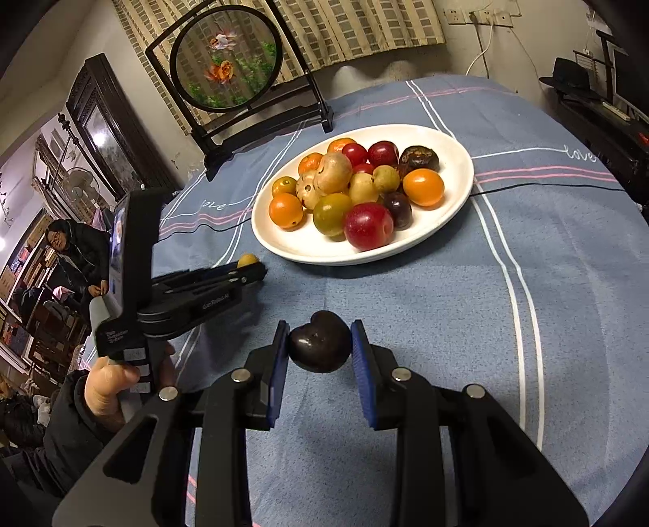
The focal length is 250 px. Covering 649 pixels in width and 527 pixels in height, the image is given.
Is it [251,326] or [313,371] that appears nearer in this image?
[313,371]

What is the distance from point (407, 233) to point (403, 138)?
172 mm

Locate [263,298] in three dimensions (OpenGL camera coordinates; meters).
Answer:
(-0.057, -0.033, -0.237)

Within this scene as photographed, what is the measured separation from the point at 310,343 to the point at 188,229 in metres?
0.406

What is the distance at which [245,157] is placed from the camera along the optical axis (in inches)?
21.67

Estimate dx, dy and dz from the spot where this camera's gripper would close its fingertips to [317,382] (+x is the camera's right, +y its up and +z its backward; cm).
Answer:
(-0.4, -4.7, -3.4)

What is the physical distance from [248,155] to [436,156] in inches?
18.30

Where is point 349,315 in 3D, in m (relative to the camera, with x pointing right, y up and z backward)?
(0.021, -0.039, -0.191)

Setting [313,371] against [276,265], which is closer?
[313,371]

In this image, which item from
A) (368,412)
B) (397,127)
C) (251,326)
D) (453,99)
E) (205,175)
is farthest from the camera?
(205,175)

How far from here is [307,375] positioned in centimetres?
16.9

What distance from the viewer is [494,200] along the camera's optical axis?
0.193m

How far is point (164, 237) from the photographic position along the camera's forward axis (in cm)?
45.4

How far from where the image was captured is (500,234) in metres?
0.175

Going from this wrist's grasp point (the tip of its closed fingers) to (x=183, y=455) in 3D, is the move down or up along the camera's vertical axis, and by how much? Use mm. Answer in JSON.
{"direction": "down", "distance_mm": 18}

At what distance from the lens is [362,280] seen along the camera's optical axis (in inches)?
7.95

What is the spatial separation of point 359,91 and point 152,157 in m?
1.488

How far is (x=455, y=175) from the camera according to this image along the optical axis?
0.721 ft

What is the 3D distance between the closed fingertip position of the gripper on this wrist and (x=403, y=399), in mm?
67

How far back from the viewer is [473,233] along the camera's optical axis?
18.8 cm

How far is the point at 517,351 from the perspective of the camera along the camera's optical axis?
0.114 meters

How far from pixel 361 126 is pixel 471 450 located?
495 mm

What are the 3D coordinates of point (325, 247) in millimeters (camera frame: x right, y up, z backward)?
(4, 17, -243)

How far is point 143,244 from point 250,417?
0.133 meters

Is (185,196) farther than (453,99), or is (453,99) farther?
(185,196)

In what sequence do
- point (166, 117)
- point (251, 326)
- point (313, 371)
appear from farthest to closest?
point (166, 117)
point (251, 326)
point (313, 371)

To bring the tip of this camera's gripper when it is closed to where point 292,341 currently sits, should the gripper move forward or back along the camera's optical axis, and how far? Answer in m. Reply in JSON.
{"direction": "back", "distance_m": 0.018}
